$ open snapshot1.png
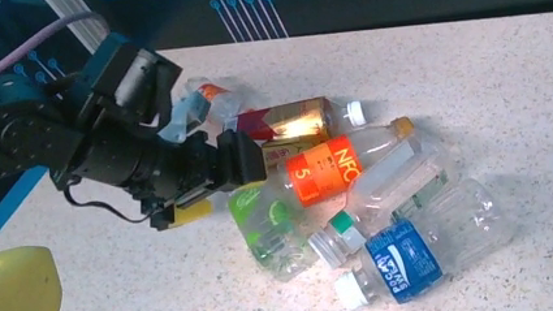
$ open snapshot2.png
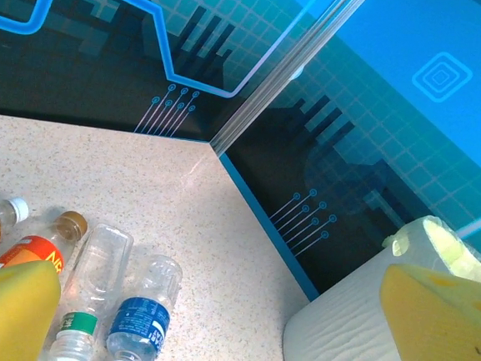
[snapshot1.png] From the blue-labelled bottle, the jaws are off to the left as seen in the photo.
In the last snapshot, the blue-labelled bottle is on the left.
